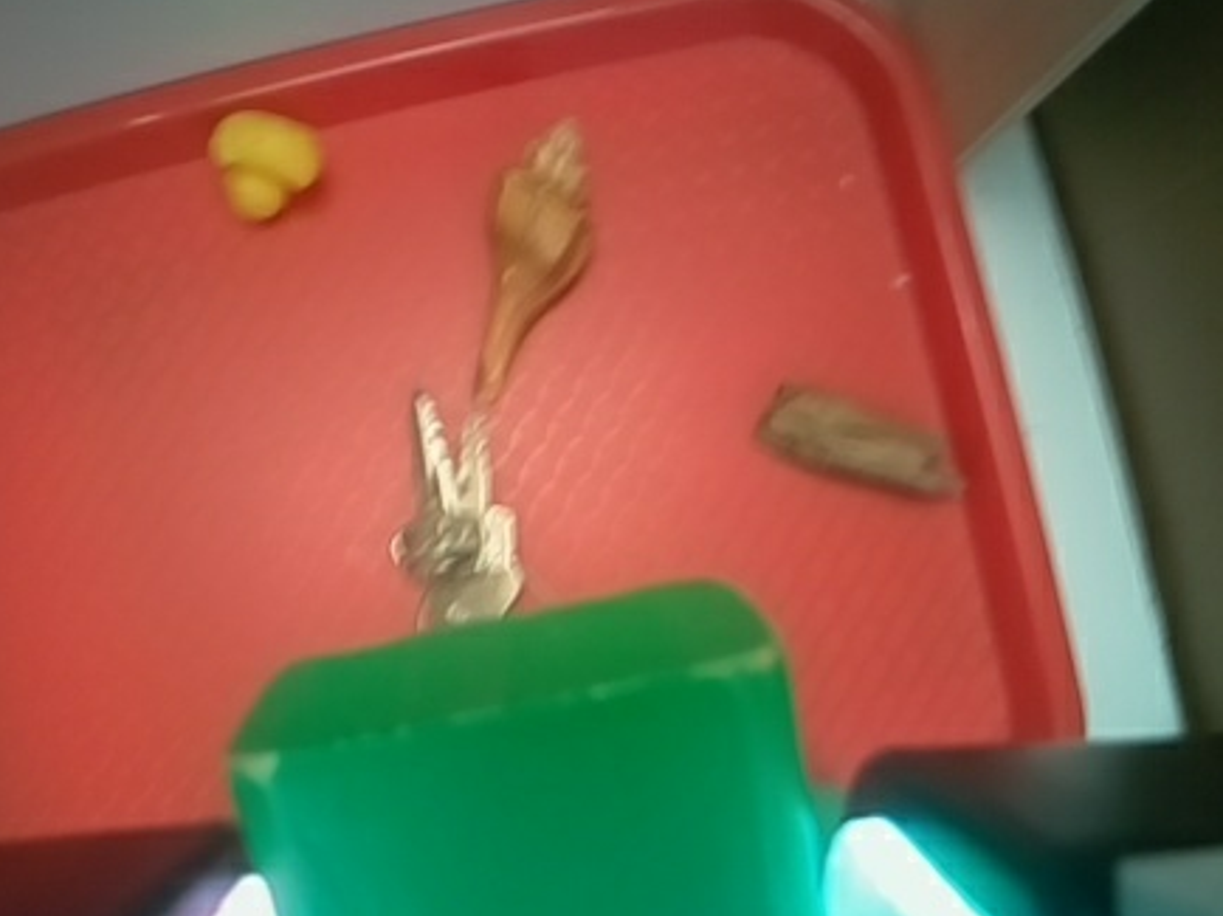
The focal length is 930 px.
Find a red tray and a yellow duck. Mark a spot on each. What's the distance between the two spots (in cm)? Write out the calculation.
Red tray: at (60, 432), depth: about 29.6 cm
Yellow duck: at (266, 153), depth: about 28.2 cm
Offset in the image plane: about 11.1 cm
Depth offset = 29.6 - 28.2 = 1.4 cm
Straight-line distance = sqrt(offset in the image plane^2 + depth offset^2) = sqrt(11.1^2 + 1.4^2) = 11.2 cm
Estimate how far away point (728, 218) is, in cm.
30.4
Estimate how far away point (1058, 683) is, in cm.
28.9
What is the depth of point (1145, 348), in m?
0.29
